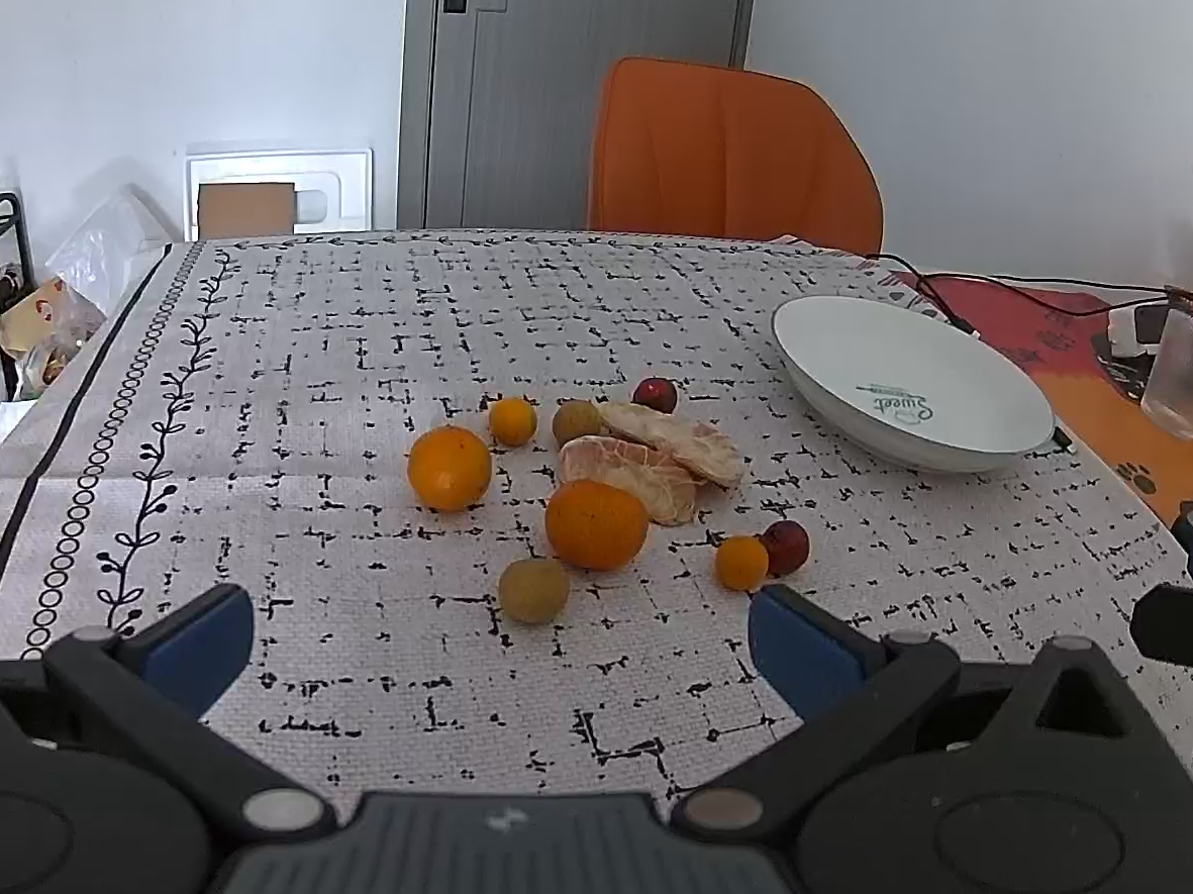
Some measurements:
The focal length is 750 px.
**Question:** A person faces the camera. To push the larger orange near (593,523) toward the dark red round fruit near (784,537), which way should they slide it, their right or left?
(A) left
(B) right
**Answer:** A

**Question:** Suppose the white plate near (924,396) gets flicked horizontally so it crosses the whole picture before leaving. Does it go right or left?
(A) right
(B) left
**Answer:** B

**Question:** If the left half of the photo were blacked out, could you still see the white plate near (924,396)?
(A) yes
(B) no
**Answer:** A

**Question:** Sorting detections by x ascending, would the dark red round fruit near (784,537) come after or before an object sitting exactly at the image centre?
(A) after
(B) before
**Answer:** A

